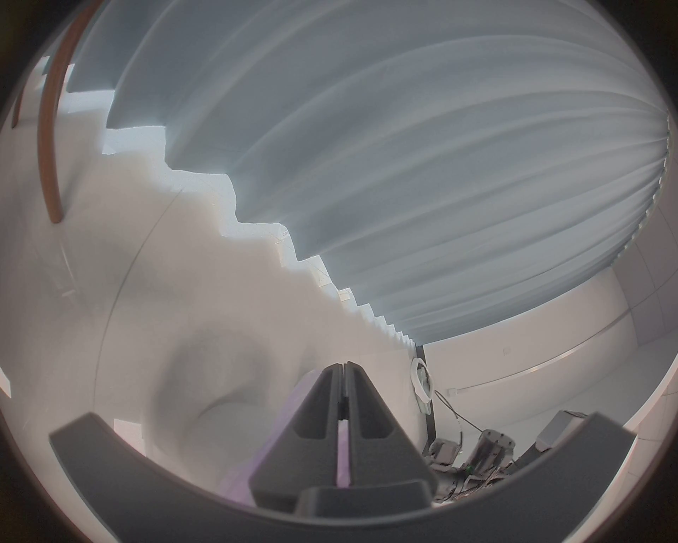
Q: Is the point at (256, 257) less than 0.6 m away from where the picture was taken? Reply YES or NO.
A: YES
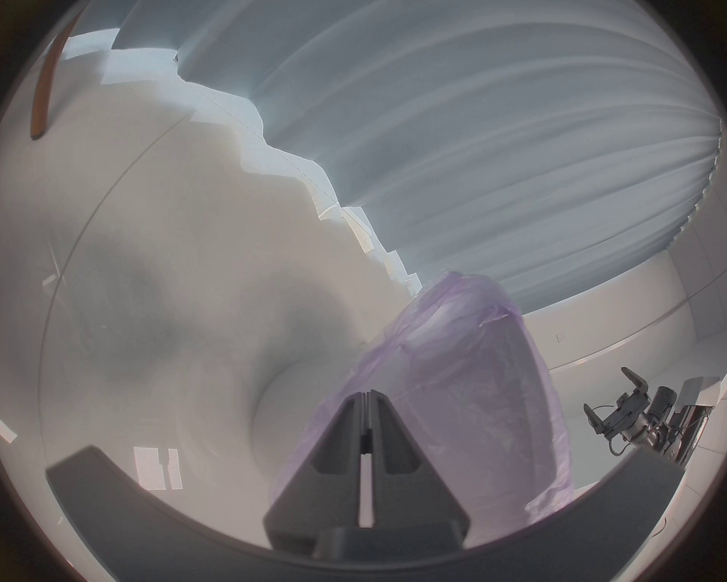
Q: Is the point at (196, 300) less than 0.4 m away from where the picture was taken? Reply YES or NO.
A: YES
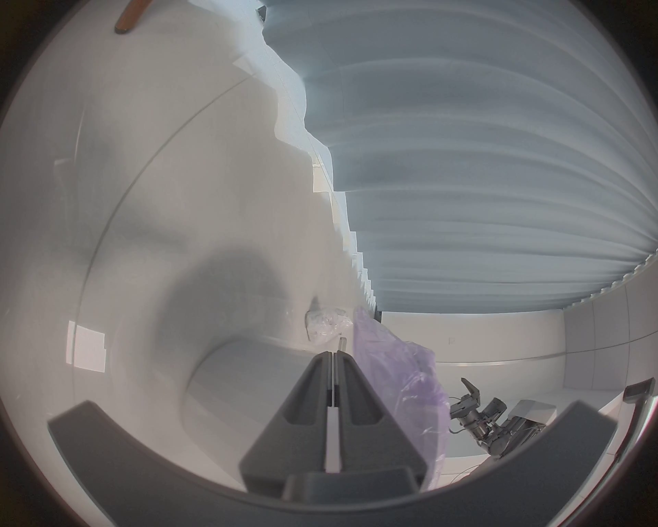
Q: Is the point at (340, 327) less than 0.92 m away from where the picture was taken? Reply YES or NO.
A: YES
